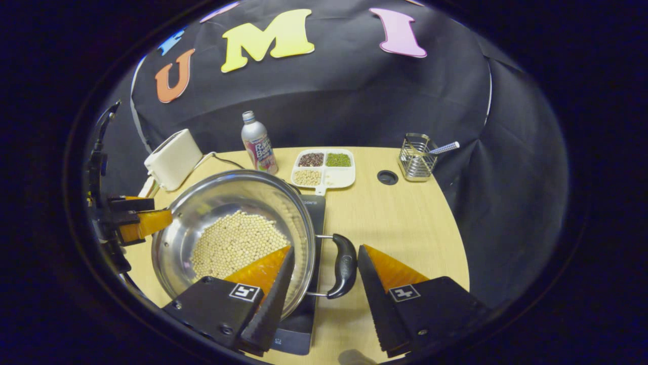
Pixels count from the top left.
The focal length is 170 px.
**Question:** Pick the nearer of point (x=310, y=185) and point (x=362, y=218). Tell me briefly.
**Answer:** In the depth comparison of point (x=310, y=185) and point (x=362, y=218), the closer one is point (x=362, y=218).

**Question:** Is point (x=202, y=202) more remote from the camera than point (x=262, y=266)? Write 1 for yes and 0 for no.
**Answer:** 1

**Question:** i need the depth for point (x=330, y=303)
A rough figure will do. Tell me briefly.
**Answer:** In this image, the depth of point (x=330, y=303) is roughly 18 centimeters.

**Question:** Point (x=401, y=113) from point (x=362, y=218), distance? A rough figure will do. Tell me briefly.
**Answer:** The real-world distance between point (x=401, y=113) and point (x=362, y=218) is approximately 41 centimeters.

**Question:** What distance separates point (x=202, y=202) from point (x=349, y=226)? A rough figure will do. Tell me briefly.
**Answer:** The Euclidean distance from point (x=202, y=202) to point (x=349, y=226) measures 26 centimeters.

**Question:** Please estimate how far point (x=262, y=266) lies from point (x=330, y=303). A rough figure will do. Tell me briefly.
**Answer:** The distance of point (x=262, y=266) from point (x=330, y=303) is about 16 centimeters.

